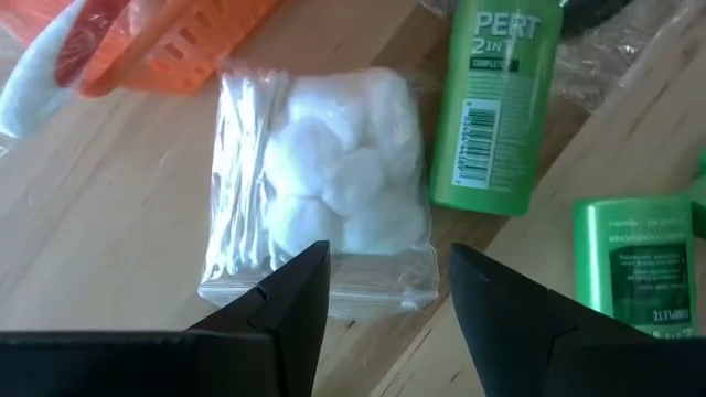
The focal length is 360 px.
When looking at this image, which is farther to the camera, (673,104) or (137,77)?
(673,104)

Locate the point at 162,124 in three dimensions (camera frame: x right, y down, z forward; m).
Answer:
(-0.086, -0.035, 0.159)

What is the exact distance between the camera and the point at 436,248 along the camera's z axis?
0.155 meters

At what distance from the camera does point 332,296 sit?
0.156 metres

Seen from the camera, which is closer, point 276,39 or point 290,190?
point 290,190

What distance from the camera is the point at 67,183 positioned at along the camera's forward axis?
160 millimetres

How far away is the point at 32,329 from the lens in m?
0.160

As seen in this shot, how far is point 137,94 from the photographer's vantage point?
15.9 centimetres

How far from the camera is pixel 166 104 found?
15.9 centimetres

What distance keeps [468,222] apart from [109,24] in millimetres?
143

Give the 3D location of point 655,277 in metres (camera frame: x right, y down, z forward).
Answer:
(0.111, 0.028, 0.130)

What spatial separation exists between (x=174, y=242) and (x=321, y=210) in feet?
0.241

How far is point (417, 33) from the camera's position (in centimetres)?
15.5

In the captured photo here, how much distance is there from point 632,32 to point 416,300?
0.485 feet

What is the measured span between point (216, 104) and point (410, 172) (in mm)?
91

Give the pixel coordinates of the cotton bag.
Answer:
(330, 300)

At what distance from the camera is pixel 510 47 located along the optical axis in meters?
0.127
